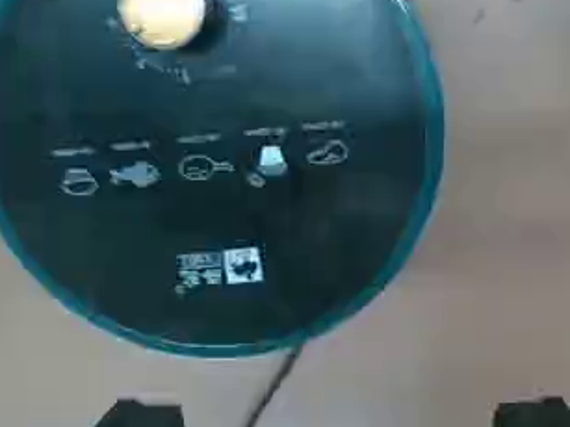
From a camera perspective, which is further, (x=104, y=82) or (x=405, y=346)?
(x=405, y=346)

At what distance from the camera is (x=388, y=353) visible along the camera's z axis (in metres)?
0.612

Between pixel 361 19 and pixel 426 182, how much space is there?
75 millimetres

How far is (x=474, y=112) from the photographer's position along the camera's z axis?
54.7 centimetres

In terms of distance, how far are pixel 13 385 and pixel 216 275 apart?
417 mm

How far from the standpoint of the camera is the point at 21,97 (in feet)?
1.068

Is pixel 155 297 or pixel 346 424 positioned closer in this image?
pixel 155 297

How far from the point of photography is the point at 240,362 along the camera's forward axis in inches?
25.04

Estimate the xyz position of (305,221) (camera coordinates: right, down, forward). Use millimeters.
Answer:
(10, 4, 320)

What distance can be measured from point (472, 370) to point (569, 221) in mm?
153

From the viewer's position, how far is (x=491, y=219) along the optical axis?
0.567 meters

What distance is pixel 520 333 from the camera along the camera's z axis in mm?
589

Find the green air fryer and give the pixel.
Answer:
(203, 114)

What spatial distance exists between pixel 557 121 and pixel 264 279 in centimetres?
32.0

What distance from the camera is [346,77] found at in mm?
301

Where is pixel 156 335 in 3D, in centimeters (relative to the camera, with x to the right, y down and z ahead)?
(-5.8, 5.6, 34.6)

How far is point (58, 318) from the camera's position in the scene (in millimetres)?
650

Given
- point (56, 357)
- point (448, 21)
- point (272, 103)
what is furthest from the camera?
point (56, 357)
